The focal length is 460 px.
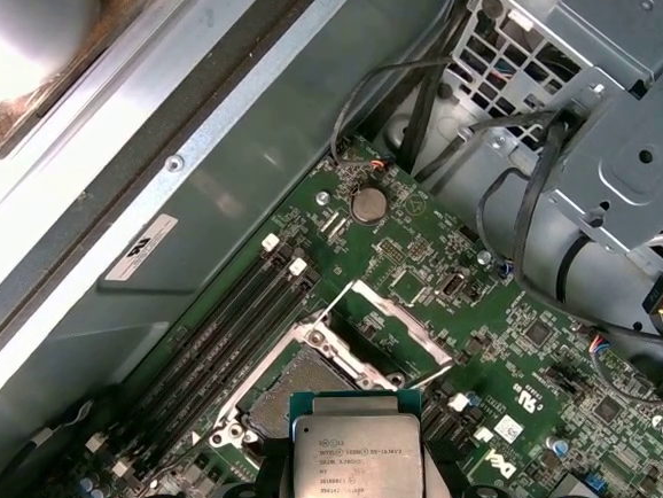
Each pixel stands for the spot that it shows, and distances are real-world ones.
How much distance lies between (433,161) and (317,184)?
75mm

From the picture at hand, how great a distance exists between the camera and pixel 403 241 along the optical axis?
10.59 inches

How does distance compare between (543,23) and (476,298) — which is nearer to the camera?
(543,23)

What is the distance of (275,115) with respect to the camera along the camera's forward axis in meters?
0.170

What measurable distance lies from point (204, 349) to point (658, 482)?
0.270 metres

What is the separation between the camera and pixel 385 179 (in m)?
0.272

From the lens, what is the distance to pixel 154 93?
0.970ft

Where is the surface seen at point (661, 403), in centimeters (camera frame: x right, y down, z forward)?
(18.4, 8.6, 25.0)

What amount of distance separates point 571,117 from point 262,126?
0.145 m

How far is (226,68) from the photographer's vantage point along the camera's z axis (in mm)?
122

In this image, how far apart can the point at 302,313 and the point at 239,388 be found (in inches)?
2.23

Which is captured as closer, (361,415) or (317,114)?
(361,415)

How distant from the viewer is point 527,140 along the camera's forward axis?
0.900ft

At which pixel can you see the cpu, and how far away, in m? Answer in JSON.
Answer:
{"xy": [356, 468], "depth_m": 0.141}

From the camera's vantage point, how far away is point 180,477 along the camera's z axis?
0.255 metres

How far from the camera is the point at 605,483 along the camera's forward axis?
9.96 inches

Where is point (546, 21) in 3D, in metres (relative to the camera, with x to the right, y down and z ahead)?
(0.092, -0.097, 0.197)

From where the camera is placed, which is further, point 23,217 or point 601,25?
point 23,217
